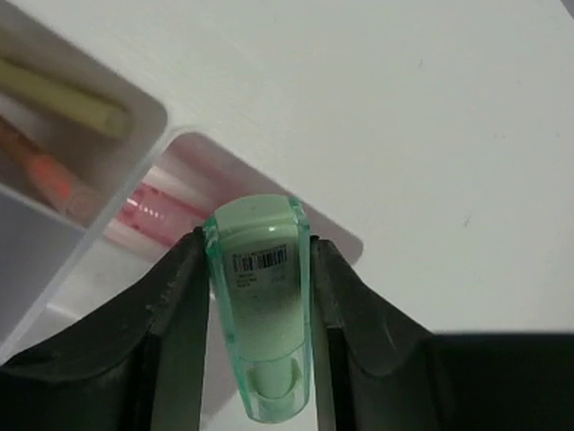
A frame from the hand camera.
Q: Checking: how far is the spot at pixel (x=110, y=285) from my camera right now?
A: roughly 31.0 cm
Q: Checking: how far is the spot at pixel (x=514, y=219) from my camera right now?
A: roughly 48.9 cm
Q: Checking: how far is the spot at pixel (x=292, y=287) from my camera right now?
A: roughly 14.2 cm
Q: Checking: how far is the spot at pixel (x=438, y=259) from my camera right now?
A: roughly 44.7 cm
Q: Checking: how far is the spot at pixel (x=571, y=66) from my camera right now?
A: roughly 50.3 cm
